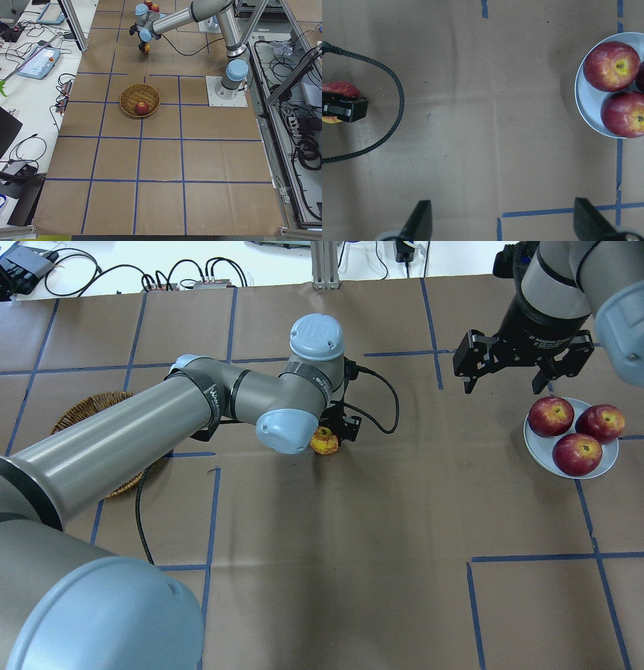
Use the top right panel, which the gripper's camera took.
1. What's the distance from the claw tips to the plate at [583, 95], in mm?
322
